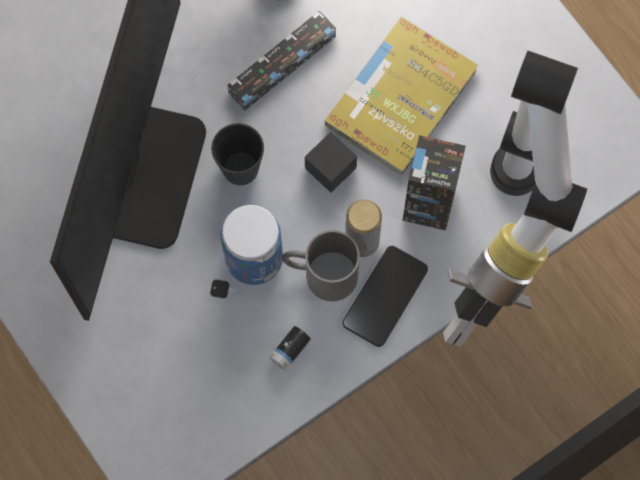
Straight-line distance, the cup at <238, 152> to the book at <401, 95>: 0.27 meters.
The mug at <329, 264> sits 2.58 meters from the camera.
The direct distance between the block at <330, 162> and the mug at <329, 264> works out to 0.16 meters.
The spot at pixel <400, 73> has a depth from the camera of 2.64 meters.
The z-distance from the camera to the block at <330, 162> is 2.57 meters.
